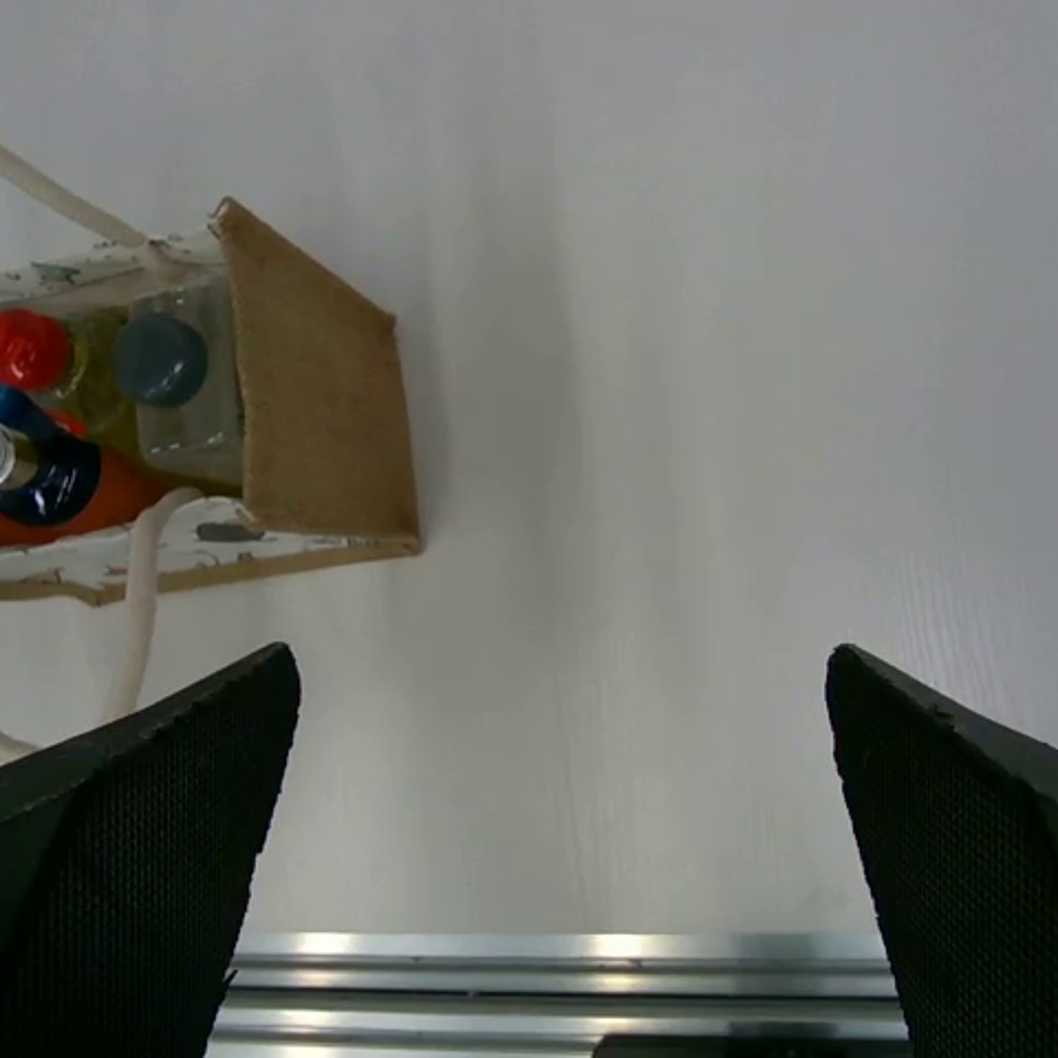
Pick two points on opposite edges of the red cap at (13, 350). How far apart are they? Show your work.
Real size ≈ 2.7 cm
Endpoints: (3, 381), (26, 312)
Apparent size = sqrt((26 - 3)^2 + (381 - 312)^2) = 73 px
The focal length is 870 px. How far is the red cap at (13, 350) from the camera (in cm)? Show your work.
Depth = focal length * real size / apparent size = 870 * 2.7 / 73 = 32.2 cm
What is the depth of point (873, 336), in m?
0.45
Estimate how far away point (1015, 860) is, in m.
0.09
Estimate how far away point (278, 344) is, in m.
0.37
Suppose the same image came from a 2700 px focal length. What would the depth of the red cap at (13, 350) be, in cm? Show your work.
Depth = focal length * real size / apparent size = 2700 * 2.7 / 73 = 99.9 cm
